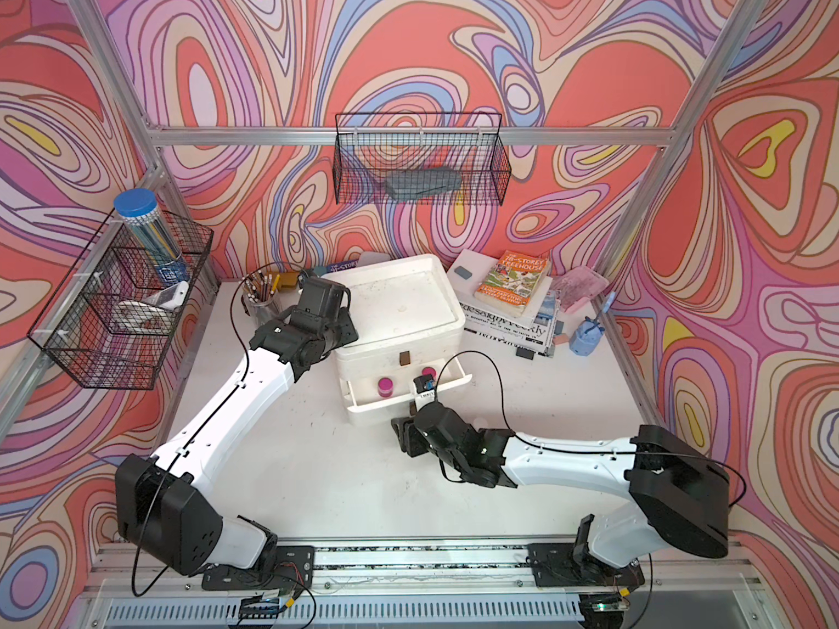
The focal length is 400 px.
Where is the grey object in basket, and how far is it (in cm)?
(397, 183), 102.3 cm
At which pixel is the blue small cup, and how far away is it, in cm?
(585, 333), 100.2 cm
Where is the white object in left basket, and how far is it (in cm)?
(154, 313), 72.2 cm
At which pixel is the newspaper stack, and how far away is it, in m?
(539, 337), 1.041 m
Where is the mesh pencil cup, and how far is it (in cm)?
(259, 287), 99.7 cm
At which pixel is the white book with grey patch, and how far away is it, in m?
(466, 272), 1.113 m
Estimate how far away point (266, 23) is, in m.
0.774
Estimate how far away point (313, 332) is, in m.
0.593
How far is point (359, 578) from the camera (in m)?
0.741
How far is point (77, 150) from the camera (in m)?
0.722
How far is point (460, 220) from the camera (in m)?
1.121
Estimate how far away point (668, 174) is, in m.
0.962
